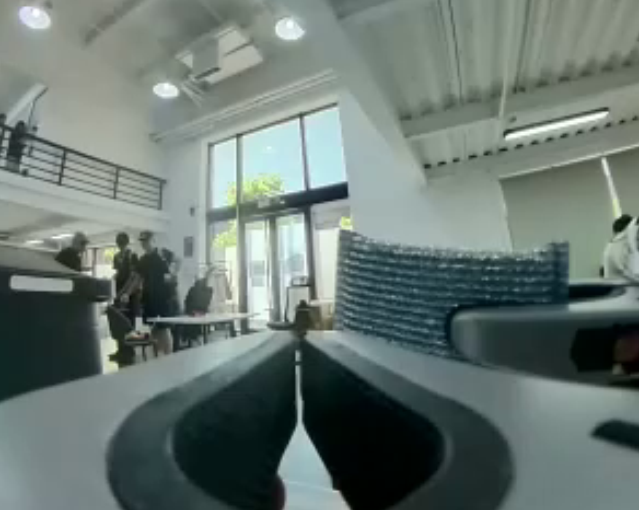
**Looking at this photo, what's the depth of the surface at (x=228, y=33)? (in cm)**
About 466.6 cm.

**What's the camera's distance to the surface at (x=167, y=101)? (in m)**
I'd say 6.681 m.

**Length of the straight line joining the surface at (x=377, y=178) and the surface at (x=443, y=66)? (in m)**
Approximately 2.843 m.

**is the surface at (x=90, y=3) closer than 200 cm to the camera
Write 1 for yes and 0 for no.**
0

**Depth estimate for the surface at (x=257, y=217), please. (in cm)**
The surface at (x=257, y=217) sits about 634.9 cm away.

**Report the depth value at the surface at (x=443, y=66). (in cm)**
I'd say 241.4 cm.

